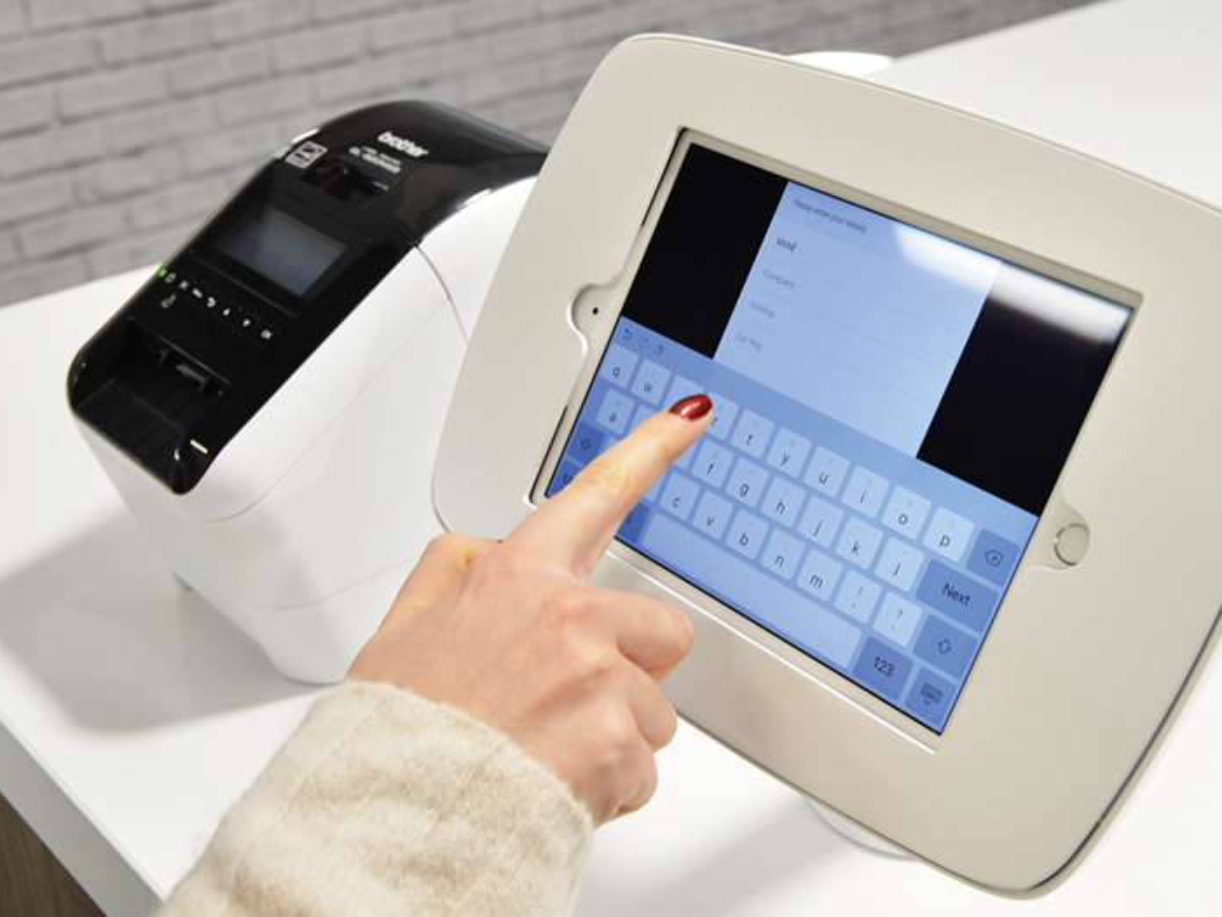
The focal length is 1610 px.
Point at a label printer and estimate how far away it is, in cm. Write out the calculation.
Position in the image: (306, 372)
Edge pixels: (212, 601), (421, 103)
Size in pixels = √((421 - 212)² + (601 - 103)²) = 540 px
Actual size ≈ 20.6 cm
Depth = focal length · actual size / size in pixels = 1610 · 20.6 / 540 = 61.4 cm
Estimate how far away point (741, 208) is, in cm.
54.3
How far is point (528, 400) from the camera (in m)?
0.58
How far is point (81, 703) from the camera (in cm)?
62.3
